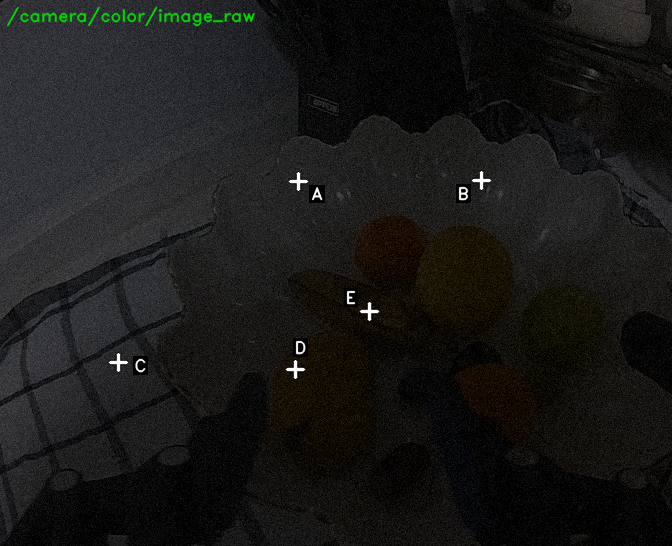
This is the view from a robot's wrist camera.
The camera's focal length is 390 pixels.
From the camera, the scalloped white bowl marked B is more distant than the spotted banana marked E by 2.5 in.
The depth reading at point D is 6.7 in.
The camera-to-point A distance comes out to 10.5 in.
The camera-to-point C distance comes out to 9.3 in.
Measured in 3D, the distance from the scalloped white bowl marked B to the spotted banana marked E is 5.6 in.
